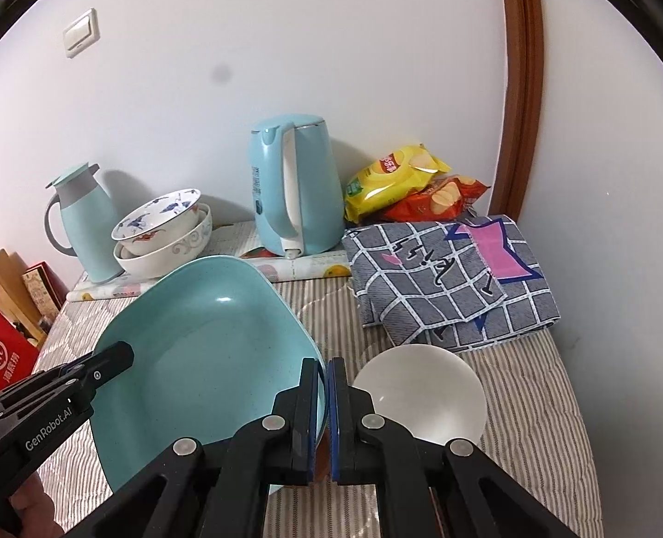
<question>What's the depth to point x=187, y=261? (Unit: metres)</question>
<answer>0.412 metres</answer>
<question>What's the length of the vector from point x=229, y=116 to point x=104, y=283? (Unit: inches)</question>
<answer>16.0 inches</answer>
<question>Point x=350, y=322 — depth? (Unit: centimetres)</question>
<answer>35.1 centimetres</answer>
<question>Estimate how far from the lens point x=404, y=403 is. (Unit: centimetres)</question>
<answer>25.6 centimetres</answer>
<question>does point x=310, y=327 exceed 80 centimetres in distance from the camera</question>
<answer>nope</answer>
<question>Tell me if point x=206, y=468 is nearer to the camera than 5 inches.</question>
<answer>yep</answer>
